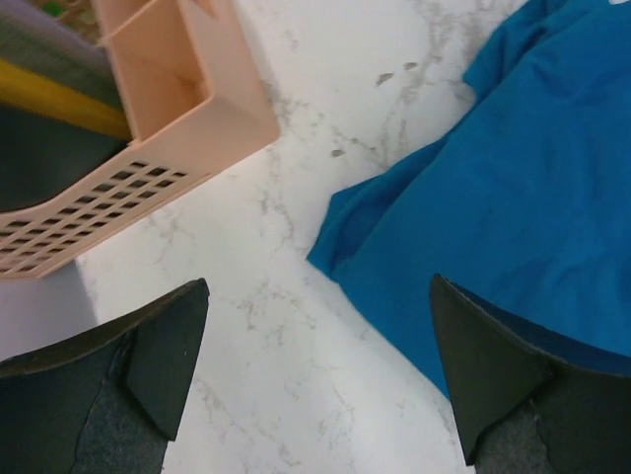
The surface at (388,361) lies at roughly 275 mm from the camera.
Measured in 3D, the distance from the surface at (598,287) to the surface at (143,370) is 217 mm.
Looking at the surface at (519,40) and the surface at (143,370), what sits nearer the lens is the surface at (143,370).
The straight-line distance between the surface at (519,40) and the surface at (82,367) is 267 mm.
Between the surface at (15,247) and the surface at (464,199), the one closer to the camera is the surface at (464,199).
